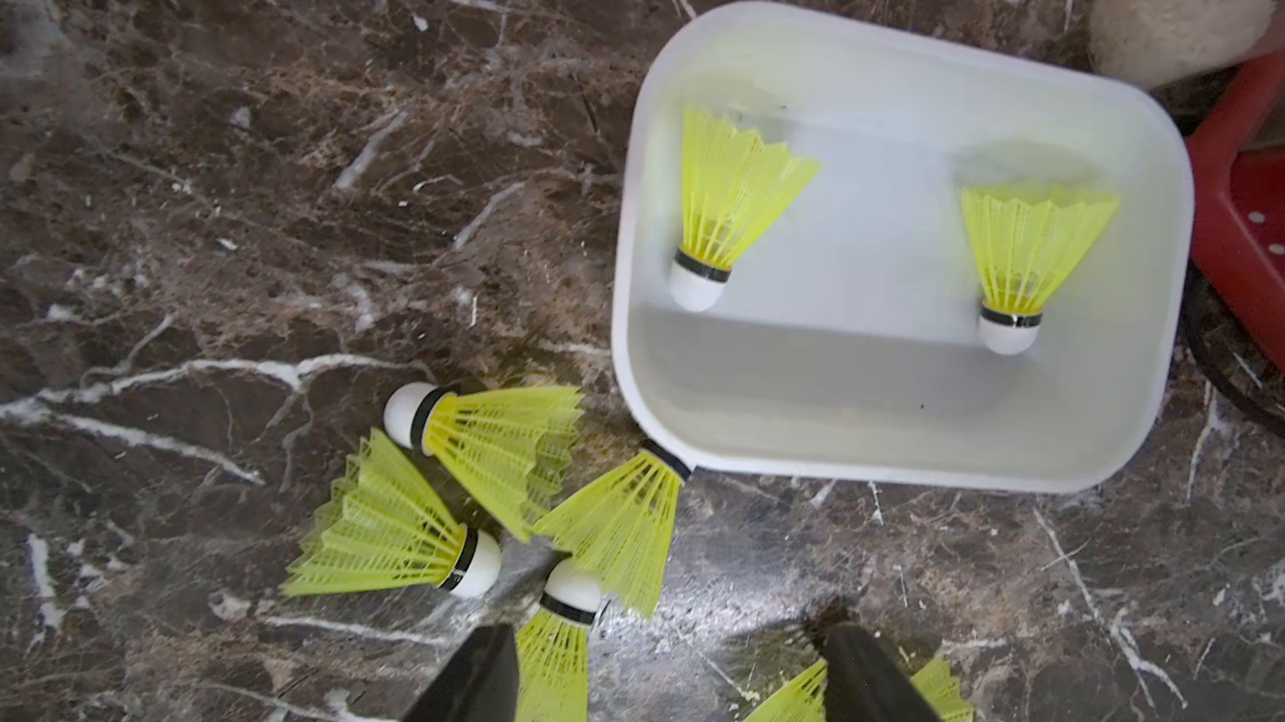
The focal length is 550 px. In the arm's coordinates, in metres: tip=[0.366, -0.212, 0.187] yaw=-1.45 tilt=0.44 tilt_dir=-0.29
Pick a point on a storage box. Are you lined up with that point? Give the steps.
Storage box: pixel (866, 466)
Where the gripper would land: (602, 424)
Offset right in the image ~ 0.100 m
Offset up in the image ~ -0.006 m
Image right, in the arm's axes = (cos(yaw), sin(yaw)) = (cos(-1.45), sin(-1.45)) = (0.121, -0.993)
Image up, in the arm's axes = (-sin(yaw), cos(yaw)) = (0.993, 0.121)
Move = offset right * image right + offset up * image up = 0.100 * (0.121, -0.993) + (-0.006) * (0.993, 0.121) = (0.006, -0.100) m
Goal = tip + move = (0.366, -0.212) + (0.006, -0.100) = (0.372, -0.312) m
Distance to move = sqrt(0.006**2 + (-0.100)**2) = 0.100 m
Lined up (within 0.02 m)? 0.100 >= 0.02, so no
